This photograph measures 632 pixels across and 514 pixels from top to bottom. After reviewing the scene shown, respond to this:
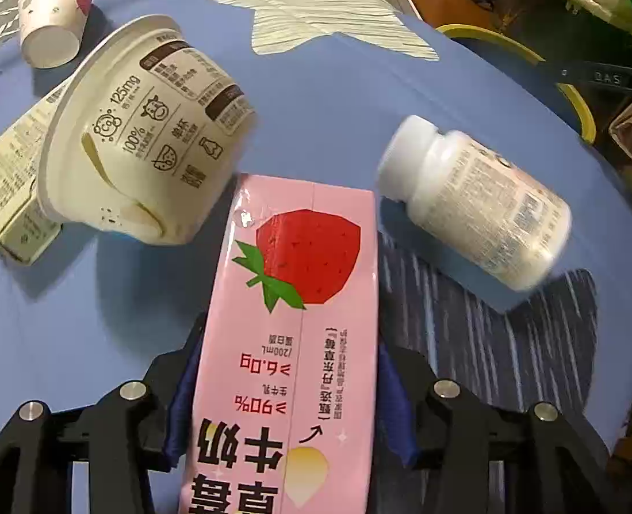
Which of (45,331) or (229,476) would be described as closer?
(229,476)

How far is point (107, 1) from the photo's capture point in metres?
0.24

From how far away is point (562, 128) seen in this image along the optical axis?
0.736 feet

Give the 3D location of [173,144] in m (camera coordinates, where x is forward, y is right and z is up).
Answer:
(0.092, -0.040, 0.032)

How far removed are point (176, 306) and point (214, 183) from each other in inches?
2.36

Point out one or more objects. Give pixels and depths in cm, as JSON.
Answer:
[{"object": "blue table", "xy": [57, 330], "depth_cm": 12.5}, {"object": "pink milk carton", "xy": [287, 364], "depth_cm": 9.1}, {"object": "yoghurt tub", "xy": [144, 134], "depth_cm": 8.6}, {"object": "white pill bottle", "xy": [477, 203], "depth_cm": 12.6}]

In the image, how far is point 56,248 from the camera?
0.14 metres

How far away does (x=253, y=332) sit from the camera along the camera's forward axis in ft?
0.31

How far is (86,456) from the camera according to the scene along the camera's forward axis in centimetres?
6.1

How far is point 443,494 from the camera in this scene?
5.2cm

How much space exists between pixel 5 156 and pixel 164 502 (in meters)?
0.18

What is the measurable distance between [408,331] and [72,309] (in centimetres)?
14.8

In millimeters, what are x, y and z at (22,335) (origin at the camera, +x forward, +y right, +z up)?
(121, -136, -40)

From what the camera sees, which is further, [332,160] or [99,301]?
[332,160]

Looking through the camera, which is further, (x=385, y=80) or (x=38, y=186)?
(x=385, y=80)

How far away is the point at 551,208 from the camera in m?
0.12

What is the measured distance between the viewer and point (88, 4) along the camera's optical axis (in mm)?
194

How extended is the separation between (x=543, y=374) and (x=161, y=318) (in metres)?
0.18
